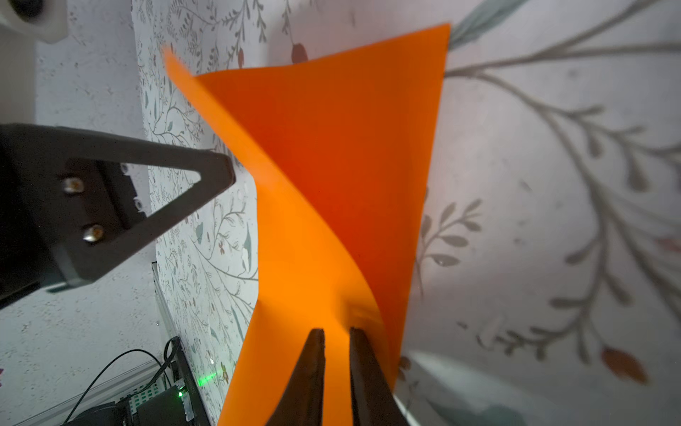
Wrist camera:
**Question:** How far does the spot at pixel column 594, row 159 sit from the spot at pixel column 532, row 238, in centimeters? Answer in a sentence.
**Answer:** The distance from the spot at pixel column 532, row 238 to the spot at pixel column 594, row 159 is 2 cm.

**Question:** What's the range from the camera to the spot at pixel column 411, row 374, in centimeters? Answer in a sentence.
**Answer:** Seen from the camera, the spot at pixel column 411, row 374 lies at a depth of 8 cm.

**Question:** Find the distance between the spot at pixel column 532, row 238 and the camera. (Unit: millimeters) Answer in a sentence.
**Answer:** The depth of the spot at pixel column 532, row 238 is 53 mm.

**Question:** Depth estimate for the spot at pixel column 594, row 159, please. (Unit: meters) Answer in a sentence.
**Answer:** The spot at pixel column 594, row 159 appears at a camera distance of 0.05 m.

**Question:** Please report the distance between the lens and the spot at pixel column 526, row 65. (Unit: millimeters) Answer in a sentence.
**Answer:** The camera is separated from the spot at pixel column 526, row 65 by 50 mm.

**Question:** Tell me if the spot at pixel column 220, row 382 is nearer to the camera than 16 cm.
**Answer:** No

